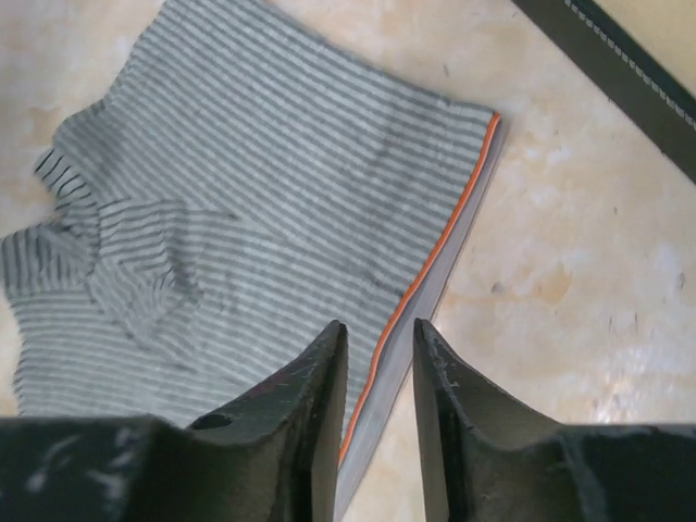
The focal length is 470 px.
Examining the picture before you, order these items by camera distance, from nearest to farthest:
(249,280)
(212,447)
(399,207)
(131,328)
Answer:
(212,447) < (399,207) < (249,280) < (131,328)

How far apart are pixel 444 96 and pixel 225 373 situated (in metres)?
0.205

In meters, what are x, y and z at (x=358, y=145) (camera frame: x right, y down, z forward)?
(0.007, -0.065, 0.265)

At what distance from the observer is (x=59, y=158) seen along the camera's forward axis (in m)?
0.343

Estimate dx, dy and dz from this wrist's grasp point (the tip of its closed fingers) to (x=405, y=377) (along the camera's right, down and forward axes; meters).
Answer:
(0.021, 0.042, 0.104)

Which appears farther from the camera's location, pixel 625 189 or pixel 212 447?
pixel 625 189

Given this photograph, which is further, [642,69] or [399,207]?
[399,207]

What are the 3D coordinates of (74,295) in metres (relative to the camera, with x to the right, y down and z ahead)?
(-0.185, 0.023, 0.336)

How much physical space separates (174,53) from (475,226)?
0.727 feet

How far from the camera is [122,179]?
1.059 feet

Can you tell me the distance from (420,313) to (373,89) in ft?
0.415

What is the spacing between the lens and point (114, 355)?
32.3cm

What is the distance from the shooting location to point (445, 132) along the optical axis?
24.7 cm

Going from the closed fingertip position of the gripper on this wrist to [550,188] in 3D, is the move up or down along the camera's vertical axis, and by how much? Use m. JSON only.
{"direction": "up", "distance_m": 0.058}

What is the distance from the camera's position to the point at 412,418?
0.822ft

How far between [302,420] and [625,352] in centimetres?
19.0

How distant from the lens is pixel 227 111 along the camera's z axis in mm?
297

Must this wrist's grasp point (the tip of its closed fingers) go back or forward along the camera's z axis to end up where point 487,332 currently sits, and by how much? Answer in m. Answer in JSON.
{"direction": "forward", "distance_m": 0.089}

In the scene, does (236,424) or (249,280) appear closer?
(236,424)

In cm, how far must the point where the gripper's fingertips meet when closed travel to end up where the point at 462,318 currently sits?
10.7

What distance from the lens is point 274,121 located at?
0.936 feet

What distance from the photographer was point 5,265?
14.14 inches

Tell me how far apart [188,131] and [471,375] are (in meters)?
0.266

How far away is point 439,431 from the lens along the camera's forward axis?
101mm

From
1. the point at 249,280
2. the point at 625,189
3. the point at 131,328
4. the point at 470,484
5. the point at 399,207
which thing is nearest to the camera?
the point at 470,484

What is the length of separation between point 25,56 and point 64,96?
0.160ft

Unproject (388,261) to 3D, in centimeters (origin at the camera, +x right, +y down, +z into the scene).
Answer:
(2.3, 0.0, 25.7)
